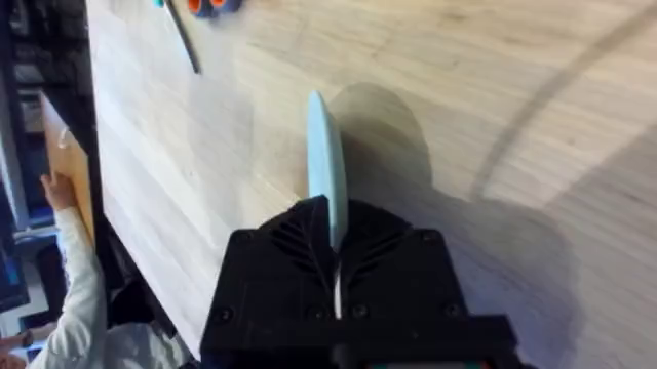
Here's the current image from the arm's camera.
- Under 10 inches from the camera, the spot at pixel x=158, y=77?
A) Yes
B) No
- B) No
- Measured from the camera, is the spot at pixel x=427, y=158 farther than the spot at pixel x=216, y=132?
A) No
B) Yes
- A) No
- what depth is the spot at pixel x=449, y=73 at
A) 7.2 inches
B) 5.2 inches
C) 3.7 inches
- A) 7.2 inches
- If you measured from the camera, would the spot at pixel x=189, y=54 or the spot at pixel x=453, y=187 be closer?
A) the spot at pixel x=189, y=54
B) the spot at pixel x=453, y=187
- B) the spot at pixel x=453, y=187
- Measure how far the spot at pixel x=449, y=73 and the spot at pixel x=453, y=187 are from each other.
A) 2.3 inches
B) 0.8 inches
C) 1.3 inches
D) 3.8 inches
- A) 2.3 inches
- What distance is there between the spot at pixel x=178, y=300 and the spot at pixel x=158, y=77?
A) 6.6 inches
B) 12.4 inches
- B) 12.4 inches
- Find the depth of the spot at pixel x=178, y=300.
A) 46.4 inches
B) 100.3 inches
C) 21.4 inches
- C) 21.4 inches
